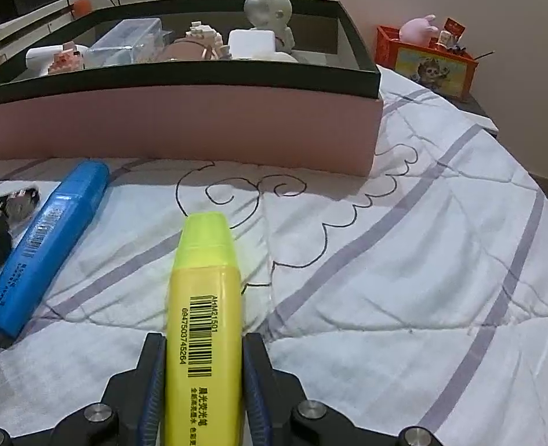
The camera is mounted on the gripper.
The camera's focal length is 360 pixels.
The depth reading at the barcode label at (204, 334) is 4.1 inches.
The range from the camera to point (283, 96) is 6.4 inches.
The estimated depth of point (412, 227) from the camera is 6.3 inches.
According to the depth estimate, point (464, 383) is 4.2 inches from the camera.
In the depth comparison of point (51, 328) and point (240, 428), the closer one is point (240, 428).
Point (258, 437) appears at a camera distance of 3.1 inches.
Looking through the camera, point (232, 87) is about 6.4 inches away.
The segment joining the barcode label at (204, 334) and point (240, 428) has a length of 1.2 inches.
